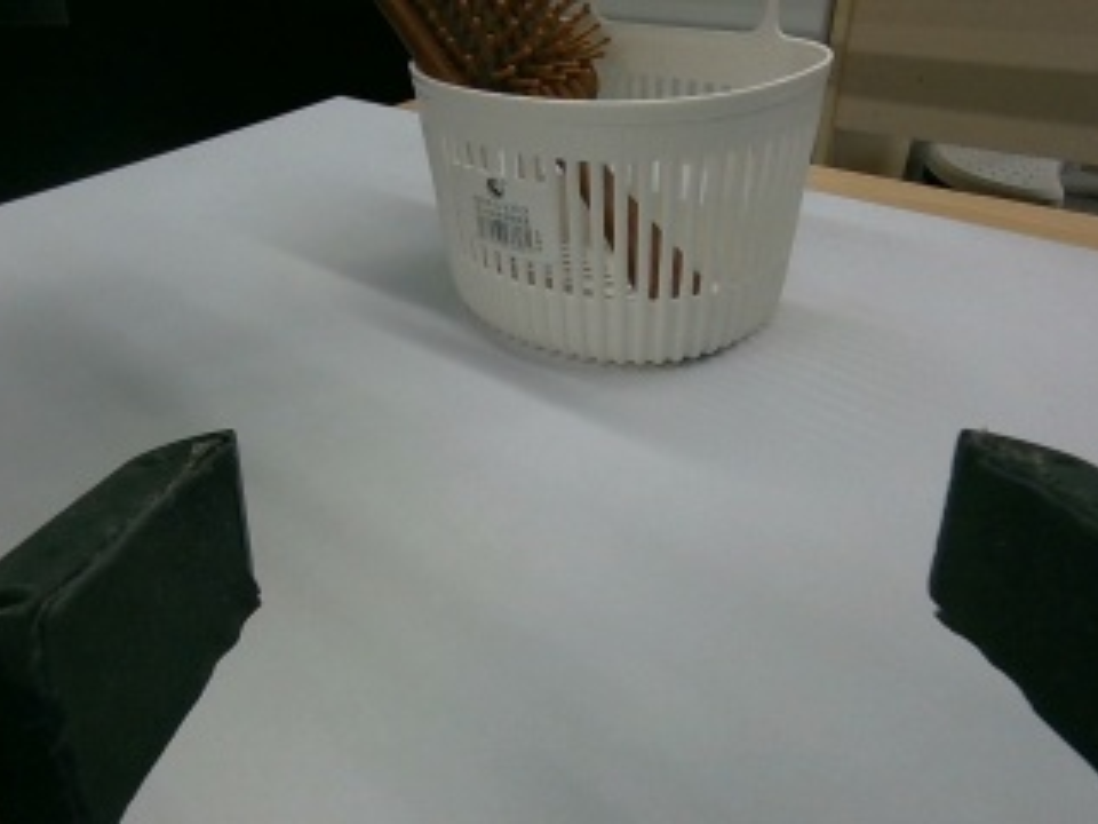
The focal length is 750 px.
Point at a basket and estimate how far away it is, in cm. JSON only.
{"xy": [619, 197], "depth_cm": 24.5}
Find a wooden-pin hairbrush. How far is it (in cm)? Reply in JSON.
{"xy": [512, 46], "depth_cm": 29.2}
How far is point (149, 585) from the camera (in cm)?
6.7
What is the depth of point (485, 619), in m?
0.200
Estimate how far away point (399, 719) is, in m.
0.178
